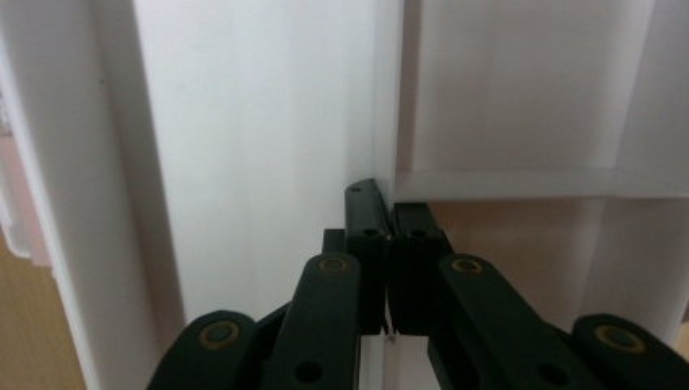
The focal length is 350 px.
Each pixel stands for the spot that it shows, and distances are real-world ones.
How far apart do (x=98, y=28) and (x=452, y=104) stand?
16.1 centimetres

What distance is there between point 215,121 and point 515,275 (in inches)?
6.74

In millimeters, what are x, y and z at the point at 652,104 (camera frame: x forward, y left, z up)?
(154, -136, 40)

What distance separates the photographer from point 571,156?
0.17 metres

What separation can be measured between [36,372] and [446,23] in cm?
34.1

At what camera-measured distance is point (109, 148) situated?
16.5cm

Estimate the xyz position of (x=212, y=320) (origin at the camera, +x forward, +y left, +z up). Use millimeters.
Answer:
(61, 23, -22)

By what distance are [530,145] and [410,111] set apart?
0.06 metres

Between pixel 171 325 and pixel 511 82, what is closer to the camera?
pixel 511 82

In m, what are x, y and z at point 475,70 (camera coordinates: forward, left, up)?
(0.161, -0.060, 0.057)

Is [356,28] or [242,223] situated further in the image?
[242,223]

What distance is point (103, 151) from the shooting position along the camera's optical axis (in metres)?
0.16

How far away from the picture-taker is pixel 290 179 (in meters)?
0.18

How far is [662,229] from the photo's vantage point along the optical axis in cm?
15.0

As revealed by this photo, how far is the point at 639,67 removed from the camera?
0.16 meters

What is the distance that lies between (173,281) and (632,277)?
233 millimetres

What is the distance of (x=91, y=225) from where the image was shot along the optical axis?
5.96 inches

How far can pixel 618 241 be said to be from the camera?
0.17 metres

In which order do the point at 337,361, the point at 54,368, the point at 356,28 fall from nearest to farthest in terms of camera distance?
the point at 337,361
the point at 356,28
the point at 54,368

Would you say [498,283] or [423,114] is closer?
[498,283]

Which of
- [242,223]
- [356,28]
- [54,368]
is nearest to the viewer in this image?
[356,28]

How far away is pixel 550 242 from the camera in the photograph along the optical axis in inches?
7.09

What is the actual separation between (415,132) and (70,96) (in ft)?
0.46
